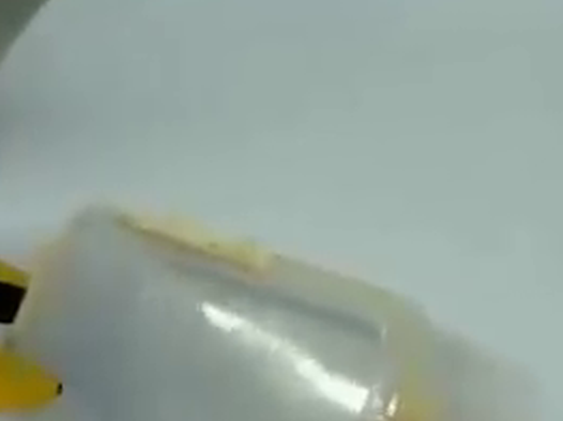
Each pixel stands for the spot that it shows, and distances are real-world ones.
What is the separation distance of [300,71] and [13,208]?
28.6 cm

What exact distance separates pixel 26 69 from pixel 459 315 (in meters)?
0.586

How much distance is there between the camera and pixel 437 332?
0.183m

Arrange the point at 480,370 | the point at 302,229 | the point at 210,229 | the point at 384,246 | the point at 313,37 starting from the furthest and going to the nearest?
the point at 313,37
the point at 210,229
the point at 302,229
the point at 384,246
the point at 480,370

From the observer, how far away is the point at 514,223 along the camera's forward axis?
189 millimetres

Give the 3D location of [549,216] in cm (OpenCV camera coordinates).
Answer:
(12.3, 0.2, 18.3)

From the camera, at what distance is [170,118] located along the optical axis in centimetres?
32.2

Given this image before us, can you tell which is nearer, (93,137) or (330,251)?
(330,251)

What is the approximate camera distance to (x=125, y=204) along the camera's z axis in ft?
0.984

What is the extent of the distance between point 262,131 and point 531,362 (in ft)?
0.652

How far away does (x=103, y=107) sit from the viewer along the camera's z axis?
37.2 cm

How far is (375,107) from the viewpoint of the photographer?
250mm

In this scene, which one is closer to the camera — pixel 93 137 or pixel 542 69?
pixel 542 69

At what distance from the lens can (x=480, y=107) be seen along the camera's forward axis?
223 mm

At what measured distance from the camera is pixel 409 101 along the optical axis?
24.3 cm

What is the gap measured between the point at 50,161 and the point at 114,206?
0.124 metres

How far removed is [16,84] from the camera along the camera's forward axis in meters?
0.513

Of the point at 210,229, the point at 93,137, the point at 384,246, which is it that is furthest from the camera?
the point at 93,137

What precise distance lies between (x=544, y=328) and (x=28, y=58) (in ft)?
2.135

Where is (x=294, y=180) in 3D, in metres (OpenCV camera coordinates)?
(0.007, -0.017, 0.250)

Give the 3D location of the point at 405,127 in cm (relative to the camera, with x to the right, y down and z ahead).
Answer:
(6.7, -4.6, 23.7)

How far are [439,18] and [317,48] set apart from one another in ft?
0.277
